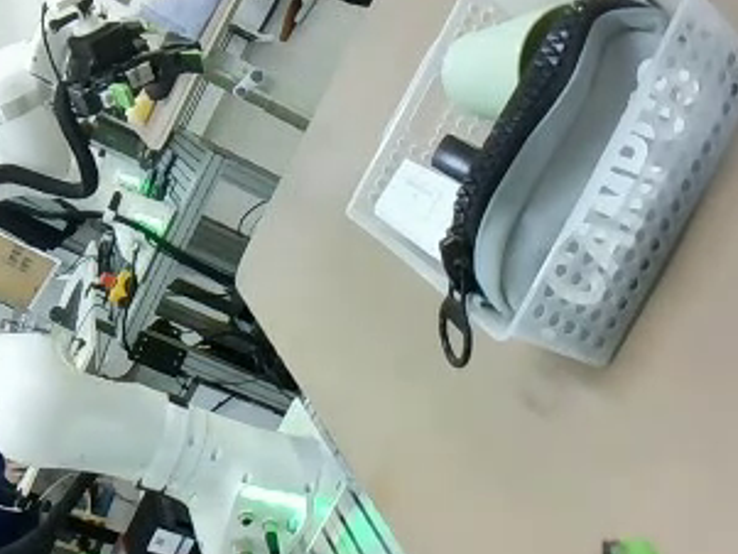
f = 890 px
[request] how much behind the basket at column 636, row 180 is the surface at column 457, row 493
[reply] It's 10.1 cm farther away.
[request] how much behind the surface at column 555, row 388 is the surface at column 209, row 383
[reply] It's 201.3 cm farther away.
[request] how much behind the surface at column 327, row 398 is the surface at column 167, row 359
[reply] It's 168.5 cm farther away.
[request] Determine whether the surface at column 557, row 197 or the surface at column 231, row 187 is closer to the camera.
[reply] That's the surface at column 557, row 197.
[request] dist the basket at column 636, row 180 to the surface at column 209, row 383?
[reply] About 218.7 cm apart.
